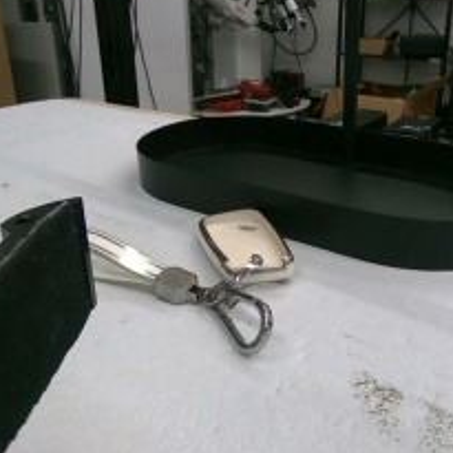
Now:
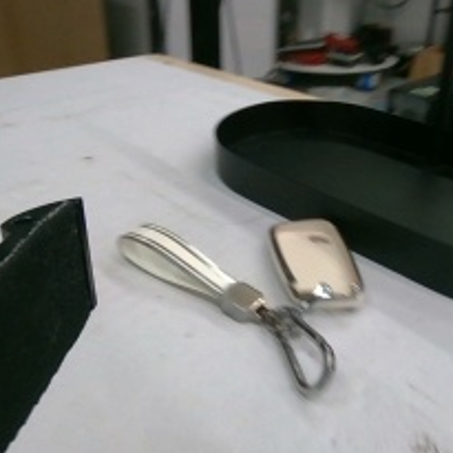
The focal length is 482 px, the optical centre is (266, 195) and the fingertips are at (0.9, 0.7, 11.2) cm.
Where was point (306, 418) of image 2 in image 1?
[248, 374]
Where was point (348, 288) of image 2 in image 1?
[279, 261]
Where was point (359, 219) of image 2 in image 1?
[286, 205]
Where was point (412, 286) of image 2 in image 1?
[339, 258]
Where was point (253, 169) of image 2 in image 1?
[178, 172]
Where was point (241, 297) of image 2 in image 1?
[174, 280]
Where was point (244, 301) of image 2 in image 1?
[177, 283]
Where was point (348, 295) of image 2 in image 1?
[279, 266]
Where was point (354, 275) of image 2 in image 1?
[284, 250]
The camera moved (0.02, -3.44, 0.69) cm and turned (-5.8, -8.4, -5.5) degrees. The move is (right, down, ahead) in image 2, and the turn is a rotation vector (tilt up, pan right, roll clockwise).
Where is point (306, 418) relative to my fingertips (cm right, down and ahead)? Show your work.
Match in image 1: (248, 374)
Lens distortion: small
Corrected for the turn = (248, 374) rotated by (5.8, 8.4, 5.5) degrees = (304, 322)
Parallax in y = 322 - 418 = -96 px
Pixels from centre = 322 - 195 = 127 px
Depth = (focal length * move down - pixels from centre * move ahead) / parallax = (482 * (-3.44) - 127 * 0.69) / (-96) = (-1658.08 - 87.63) / (-96) = -1745.71 / (-96) = 18.2 cm
Right of the camera = (x - centre x) * depth / focal length = (306 - 266) * 18.2 / 482 = 1.5 cm
Down from the camera = (y - centre y) * depth / focal length = (418 - 195) * 18.2 / 482 = 8.4 cm
From the fingertips = (right, down, depth) - fingertips = (1.5, 8.4, 18.2) - (0.9, 0.7, 11.2) = (0.6, 7.7, 7.0) cm
Between the fingers? no
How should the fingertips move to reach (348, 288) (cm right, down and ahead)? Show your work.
Match in image 1: (279, 261)
Lens distortion: small
Corrected for the turn = (279, 261) rotated by (5.8, 8.4, 5.5) degrees = (346, 217)
Parallax in y = 217 - 288 = -71 px
Pixels from centre = 217 - 195 = 22 px
Depth = (focal length * move down - pixels from centre * move ahead) / parallax = (482 * (-3.44) - 22 * 0.69) / (-71) = (-1658.08 - 15.18) / (-71) = -1673.26 / (-71) = 23.6 cm
Right of the camera = (x - centre x) * depth / focal length = (348 - 266) * 23.6 / 482 = 4.0 cm
Down from the camera = (y - centre y) * depth / focal length = (288 - 195) * 23.6 / 482 = 4.6 cm
From the fingertips = (right, down, depth) - fingertips = (4.0, 4.6, 23.6) - (0.9, 0.7, 11.2) = (3.1, 3.9, 12.4) cm
Between the fingers? no
